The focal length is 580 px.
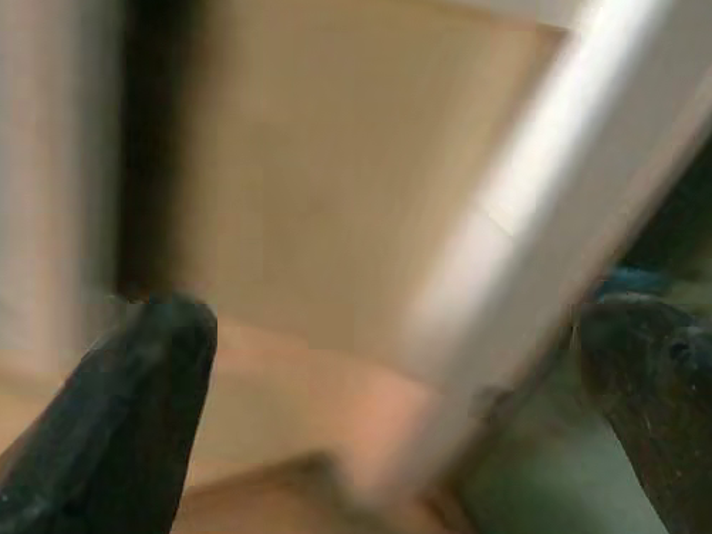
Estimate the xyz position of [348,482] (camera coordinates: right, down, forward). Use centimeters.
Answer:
(-1.2, 34.6, 92.0)

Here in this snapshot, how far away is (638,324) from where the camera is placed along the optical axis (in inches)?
3.35

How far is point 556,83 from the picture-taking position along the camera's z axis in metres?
0.567

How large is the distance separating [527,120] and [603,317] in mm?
545

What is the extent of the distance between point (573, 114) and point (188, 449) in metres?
0.556

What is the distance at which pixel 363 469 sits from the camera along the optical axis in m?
0.895

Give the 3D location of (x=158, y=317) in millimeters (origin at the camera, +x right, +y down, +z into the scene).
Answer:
(-28, 7, 82)

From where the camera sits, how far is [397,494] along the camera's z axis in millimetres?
895

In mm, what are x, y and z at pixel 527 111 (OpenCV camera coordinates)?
(176, -159, 591)

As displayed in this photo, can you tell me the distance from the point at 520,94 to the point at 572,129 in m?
0.061

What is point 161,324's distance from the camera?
8.1 cm

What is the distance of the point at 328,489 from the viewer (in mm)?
912

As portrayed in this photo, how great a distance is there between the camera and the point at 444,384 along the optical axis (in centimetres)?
77.6

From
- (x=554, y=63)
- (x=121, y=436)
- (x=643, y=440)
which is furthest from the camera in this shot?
(x=554, y=63)

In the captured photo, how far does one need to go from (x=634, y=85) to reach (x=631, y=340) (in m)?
0.515

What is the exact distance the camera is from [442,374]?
2.519 ft

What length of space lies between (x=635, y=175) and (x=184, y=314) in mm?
632

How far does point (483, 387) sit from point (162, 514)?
2.569 ft

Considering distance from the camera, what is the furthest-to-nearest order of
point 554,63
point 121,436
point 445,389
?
point 445,389 → point 554,63 → point 121,436

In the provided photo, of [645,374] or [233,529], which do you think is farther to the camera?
[233,529]

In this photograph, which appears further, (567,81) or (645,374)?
(567,81)

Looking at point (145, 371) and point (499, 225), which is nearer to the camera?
point (145, 371)

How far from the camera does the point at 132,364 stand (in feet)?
0.235
